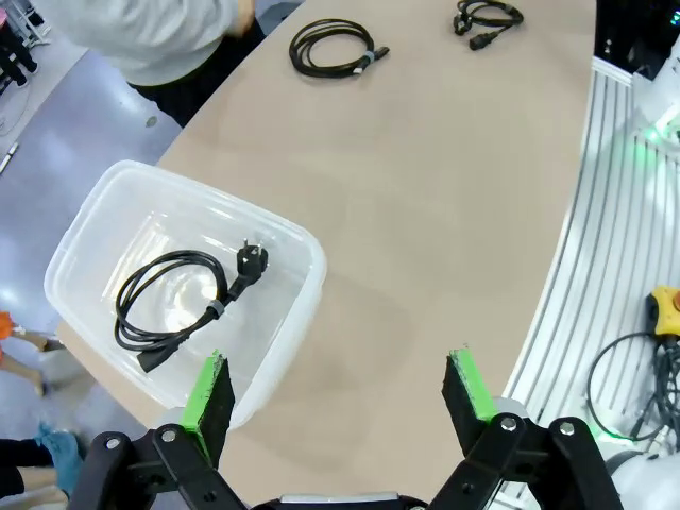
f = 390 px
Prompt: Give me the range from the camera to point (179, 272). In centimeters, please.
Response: Roughly 49 centimeters from the viewpoint.

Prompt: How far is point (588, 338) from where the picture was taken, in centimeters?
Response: I'd estimate 53 centimeters.

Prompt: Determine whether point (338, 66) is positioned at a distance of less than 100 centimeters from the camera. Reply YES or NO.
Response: YES

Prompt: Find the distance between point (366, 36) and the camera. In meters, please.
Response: Approximately 0.60 meters.

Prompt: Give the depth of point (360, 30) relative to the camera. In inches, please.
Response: Roughly 24 inches from the viewpoint.

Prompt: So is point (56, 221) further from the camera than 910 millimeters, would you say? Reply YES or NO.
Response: YES

